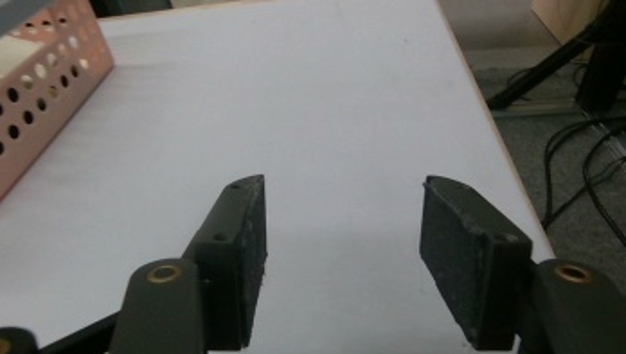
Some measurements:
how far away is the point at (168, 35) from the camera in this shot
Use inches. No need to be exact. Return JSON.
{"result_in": 15}

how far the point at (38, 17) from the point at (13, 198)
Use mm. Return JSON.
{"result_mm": 178}

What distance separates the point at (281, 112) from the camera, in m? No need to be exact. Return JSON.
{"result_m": 0.25}

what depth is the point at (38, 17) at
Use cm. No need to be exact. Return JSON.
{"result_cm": 31}

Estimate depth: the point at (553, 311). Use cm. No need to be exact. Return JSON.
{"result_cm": 6}

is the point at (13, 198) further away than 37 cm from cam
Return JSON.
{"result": false}

